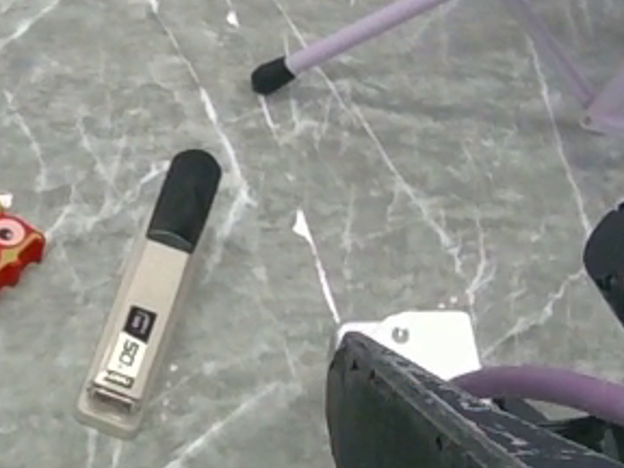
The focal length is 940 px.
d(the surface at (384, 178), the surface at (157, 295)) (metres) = 0.228
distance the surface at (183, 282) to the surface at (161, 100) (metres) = 0.184
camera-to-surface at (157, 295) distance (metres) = 0.445
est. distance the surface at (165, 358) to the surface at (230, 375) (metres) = 0.035
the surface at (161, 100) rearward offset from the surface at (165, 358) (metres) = 0.125
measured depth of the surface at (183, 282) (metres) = 0.460
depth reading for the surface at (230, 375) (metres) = 0.486
